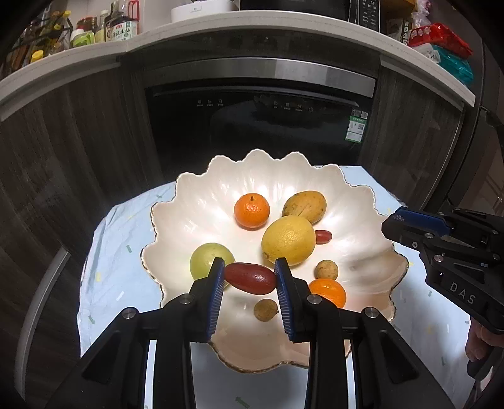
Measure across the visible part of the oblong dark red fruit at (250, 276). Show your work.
Physical span ≈ 1.8 cm
Edges: (248, 293), (252, 263)
Span in pixels = √((252 - 248)² + (293 - 263)²) = 30 px
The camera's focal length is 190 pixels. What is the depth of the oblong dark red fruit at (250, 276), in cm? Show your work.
Distance = focal length · physical span / span in pixels = 190 · 1.8 / 30 = 11.4 cm
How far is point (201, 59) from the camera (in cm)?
33.8
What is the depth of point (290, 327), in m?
0.069
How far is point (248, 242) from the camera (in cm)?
24.6
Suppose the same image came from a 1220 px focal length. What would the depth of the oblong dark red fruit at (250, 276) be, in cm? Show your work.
Distance = focal length · physical span / span in pixels = 1220 · 1.8 / 30 = 73.2 cm
